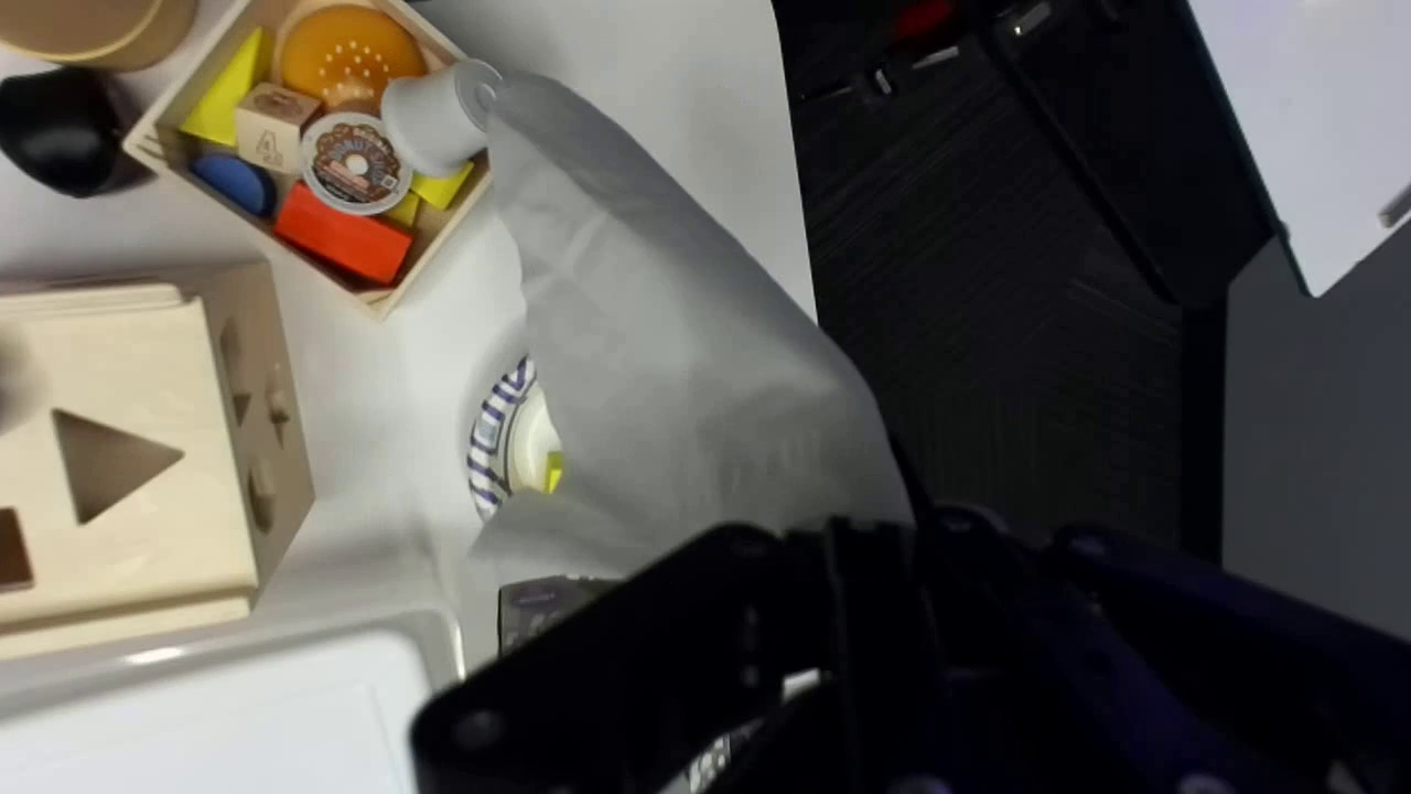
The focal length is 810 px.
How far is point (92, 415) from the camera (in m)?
0.313
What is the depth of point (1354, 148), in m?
0.434
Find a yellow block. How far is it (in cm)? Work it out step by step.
Location: (207, 122)
Opposite edges: (206, 138), (271, 47)
Size in pixels = √((271 − 206)² + (138 − 47)²) = 112 px
True size ≈ 5.5 cm
Distance from the camera = focal length × true size ÷ size in pixels = 810 × 5.5 ÷ 112 = 39.8 cm
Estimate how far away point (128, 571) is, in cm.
32.9
